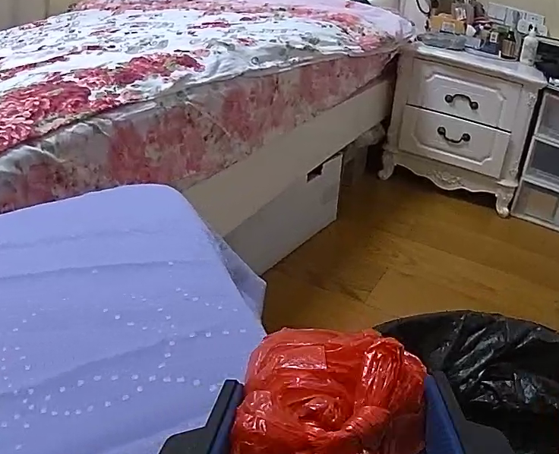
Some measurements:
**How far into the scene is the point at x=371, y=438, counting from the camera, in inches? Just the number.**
3.7

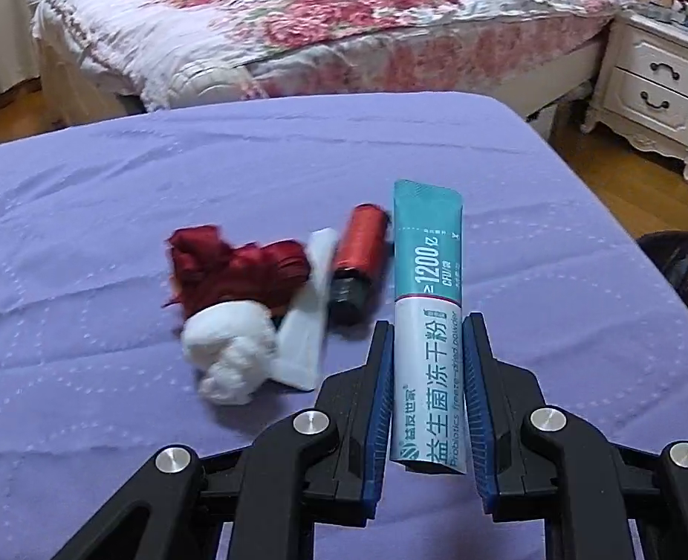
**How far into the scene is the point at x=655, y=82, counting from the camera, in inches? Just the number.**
51.2

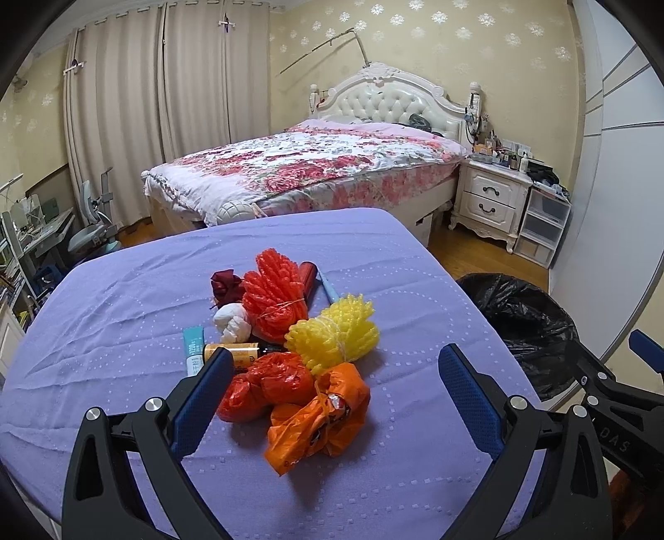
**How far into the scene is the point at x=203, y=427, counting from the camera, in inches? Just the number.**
2.9

